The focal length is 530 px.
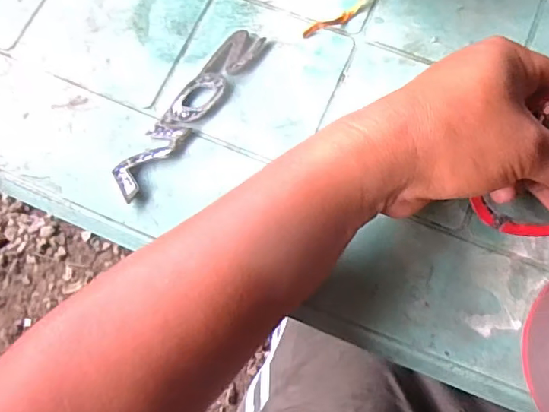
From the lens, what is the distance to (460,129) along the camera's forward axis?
0.24 m

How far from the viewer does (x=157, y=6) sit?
0.38 m

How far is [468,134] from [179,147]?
18.4 centimetres

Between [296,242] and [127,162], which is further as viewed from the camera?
[127,162]

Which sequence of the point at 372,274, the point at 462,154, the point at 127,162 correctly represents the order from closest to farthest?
1. the point at 462,154
2. the point at 372,274
3. the point at 127,162

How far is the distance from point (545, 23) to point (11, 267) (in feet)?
3.43

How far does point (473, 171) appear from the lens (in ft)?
0.79

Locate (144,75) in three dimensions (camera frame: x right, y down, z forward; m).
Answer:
(-0.084, -0.086, 0.363)

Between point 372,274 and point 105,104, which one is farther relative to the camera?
point 105,104

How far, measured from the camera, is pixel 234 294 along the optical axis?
0.24m

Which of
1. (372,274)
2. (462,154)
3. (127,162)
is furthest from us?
(127,162)

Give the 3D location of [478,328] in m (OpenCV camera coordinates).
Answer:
(0.118, 0.071, 0.295)

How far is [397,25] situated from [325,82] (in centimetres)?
6.5

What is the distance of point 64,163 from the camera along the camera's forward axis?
13.89 inches

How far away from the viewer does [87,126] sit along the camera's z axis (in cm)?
35.9

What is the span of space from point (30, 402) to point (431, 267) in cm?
21.3

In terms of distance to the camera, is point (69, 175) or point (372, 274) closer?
point (372, 274)

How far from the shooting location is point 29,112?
1.217 ft

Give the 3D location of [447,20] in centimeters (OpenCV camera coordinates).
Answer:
(11.9, -12.7, 35.1)

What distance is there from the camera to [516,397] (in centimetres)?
28.6

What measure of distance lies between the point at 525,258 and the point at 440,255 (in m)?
0.05

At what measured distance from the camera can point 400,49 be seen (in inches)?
13.75
